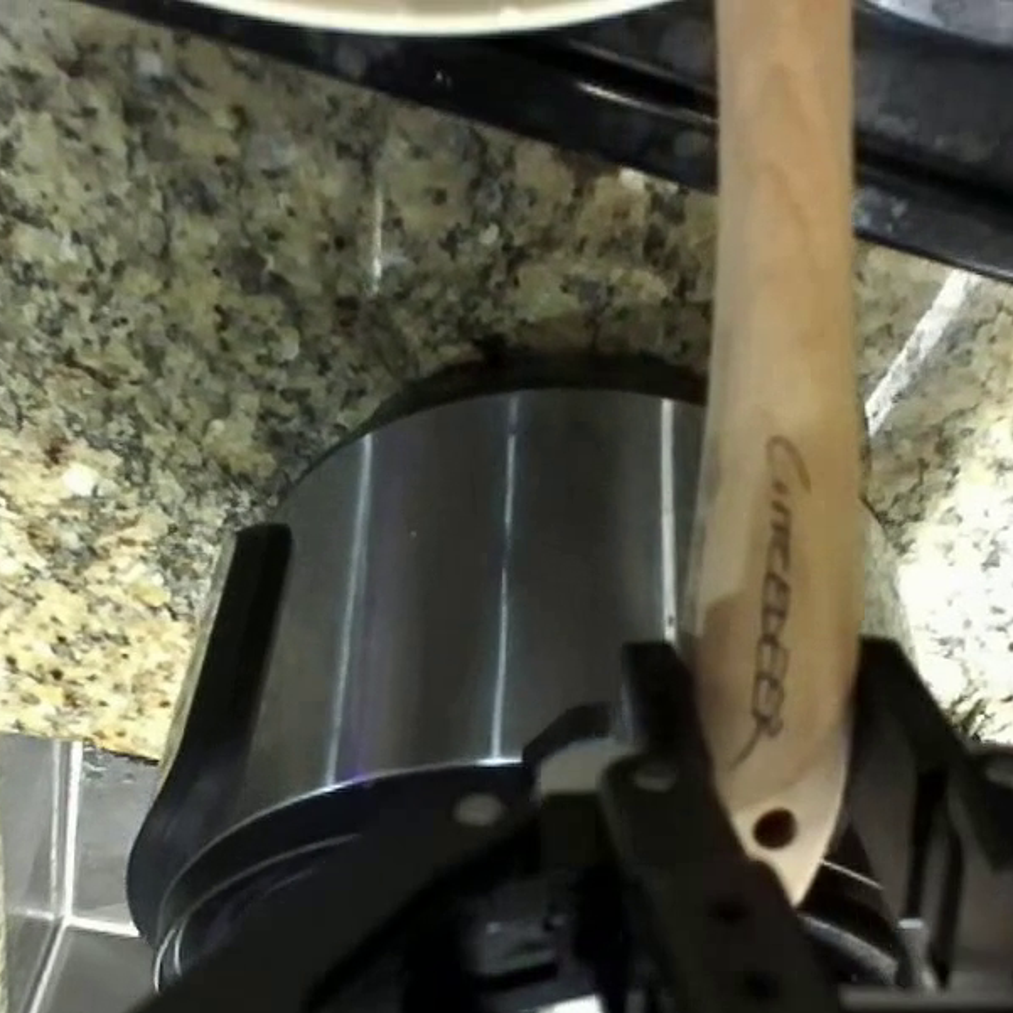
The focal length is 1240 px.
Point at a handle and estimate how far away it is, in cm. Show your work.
Location: (777, 550)
Edges: (706, 443), (860, 452)
Apparent size = sqrt((860 - 706)^2 + (452 - 443)^2) = 154 px
True size ≈ 2.0 cm
Distance = focal length * true size / apparent size = 1240 * 2.0 / 154 = 16.1 cm
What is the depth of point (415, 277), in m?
0.39
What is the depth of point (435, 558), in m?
0.34
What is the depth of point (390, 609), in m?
0.33
